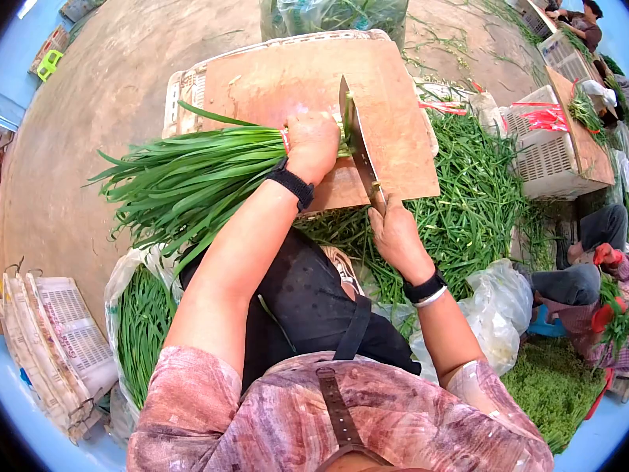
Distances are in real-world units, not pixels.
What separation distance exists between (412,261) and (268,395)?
0.236m

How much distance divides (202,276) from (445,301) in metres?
0.297

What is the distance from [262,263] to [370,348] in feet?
0.829

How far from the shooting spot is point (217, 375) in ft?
0.547

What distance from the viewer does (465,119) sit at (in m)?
0.771

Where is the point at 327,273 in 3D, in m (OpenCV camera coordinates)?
(0.022, 0.065, 0.421)

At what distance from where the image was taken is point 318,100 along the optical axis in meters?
0.414

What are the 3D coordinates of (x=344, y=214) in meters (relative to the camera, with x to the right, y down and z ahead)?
(0.094, -0.065, 0.741)

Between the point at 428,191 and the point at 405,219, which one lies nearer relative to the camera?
the point at 405,219

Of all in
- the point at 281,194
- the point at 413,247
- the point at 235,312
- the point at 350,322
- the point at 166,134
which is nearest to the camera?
the point at 235,312

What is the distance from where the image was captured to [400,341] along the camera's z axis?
0.409m

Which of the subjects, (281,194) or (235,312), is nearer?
(235,312)

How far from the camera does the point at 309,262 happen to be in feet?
1.336

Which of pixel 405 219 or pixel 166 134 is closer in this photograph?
pixel 405 219

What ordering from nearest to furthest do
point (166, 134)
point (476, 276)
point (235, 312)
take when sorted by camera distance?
point (235, 312), point (166, 134), point (476, 276)

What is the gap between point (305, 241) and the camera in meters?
0.441

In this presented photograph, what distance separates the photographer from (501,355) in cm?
50.1

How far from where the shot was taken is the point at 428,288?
0.288 metres

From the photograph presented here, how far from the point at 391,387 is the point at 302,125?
1.171ft

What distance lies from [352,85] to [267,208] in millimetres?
342

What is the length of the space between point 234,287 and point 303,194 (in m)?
0.136

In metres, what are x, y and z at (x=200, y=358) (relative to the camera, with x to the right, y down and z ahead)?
(-0.095, 0.103, 0.167)

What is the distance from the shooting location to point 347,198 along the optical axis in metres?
0.415
